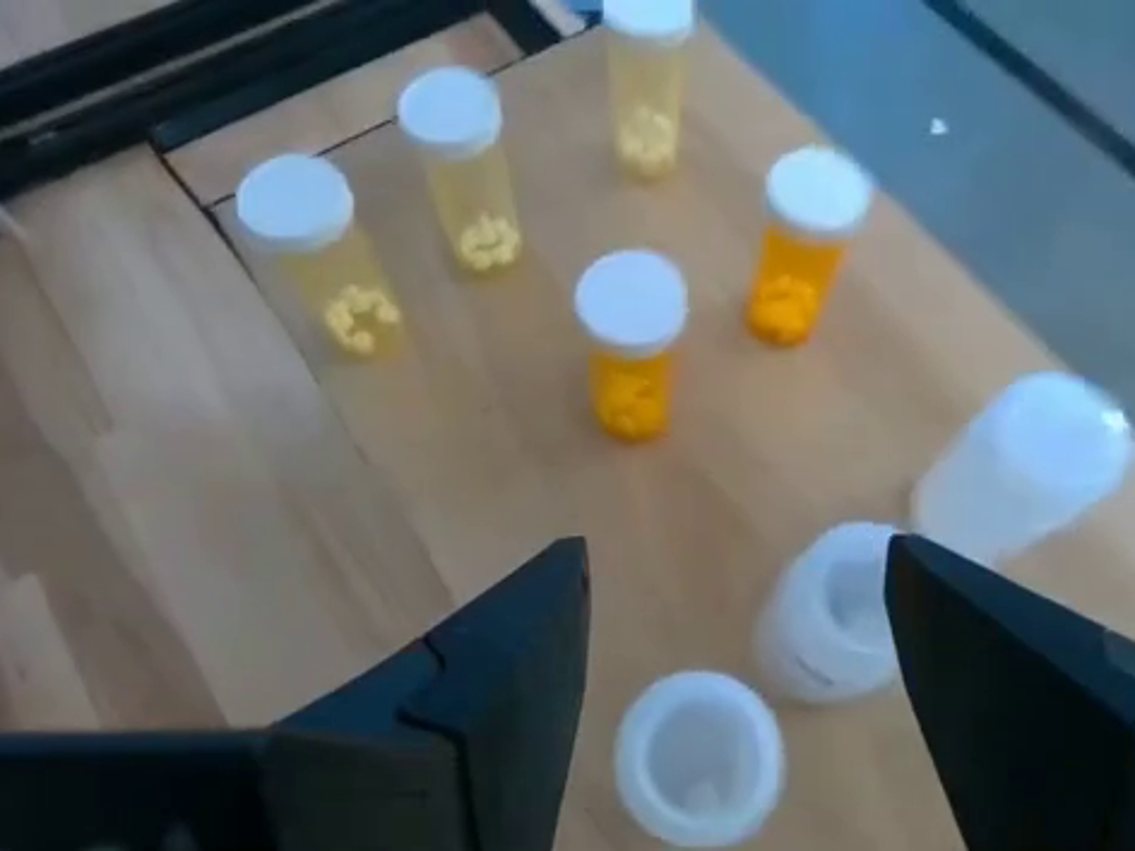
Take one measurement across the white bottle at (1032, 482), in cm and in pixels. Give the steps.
Actual size: about 3.2 cm
Endpoints: (972, 422), (1072, 522)
Size in pixels = sqrt((1072 - 972)^2 + (522 - 422)^2) = 141 px
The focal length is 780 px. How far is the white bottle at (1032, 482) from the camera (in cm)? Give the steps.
Depth = focal length * actual size / size in pixels = 780 * 3.2 / 141 = 17.7 cm
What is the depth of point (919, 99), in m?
1.71
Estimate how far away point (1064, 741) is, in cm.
6.6
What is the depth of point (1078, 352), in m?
1.45
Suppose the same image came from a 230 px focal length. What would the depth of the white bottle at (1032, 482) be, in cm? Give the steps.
Depth = focal length * actual size / size in pixels = 230 * 3.2 / 141 = 5.2 cm
